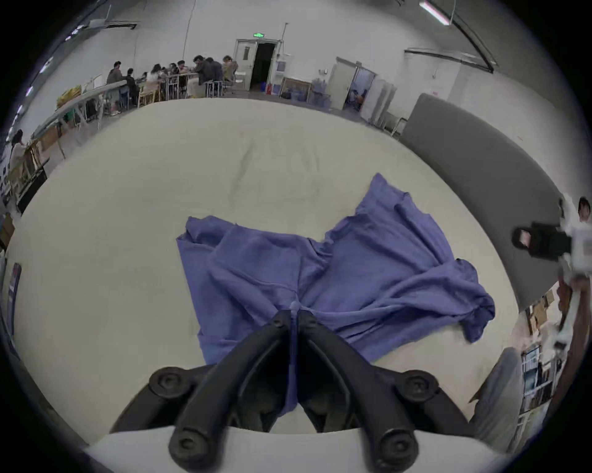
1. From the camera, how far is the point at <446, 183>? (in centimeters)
79.4 cm
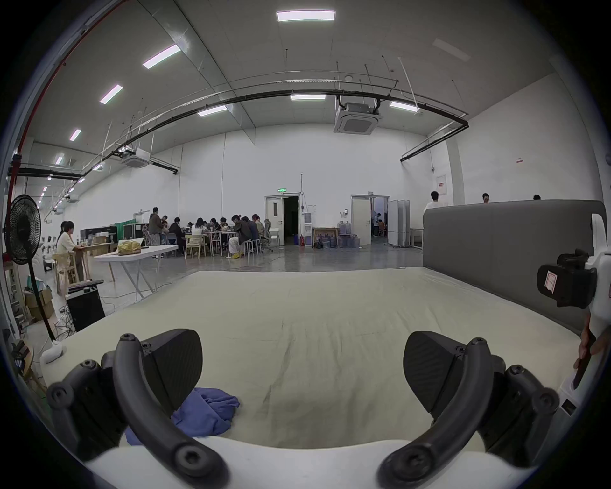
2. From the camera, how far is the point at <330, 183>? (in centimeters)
721.7 cm
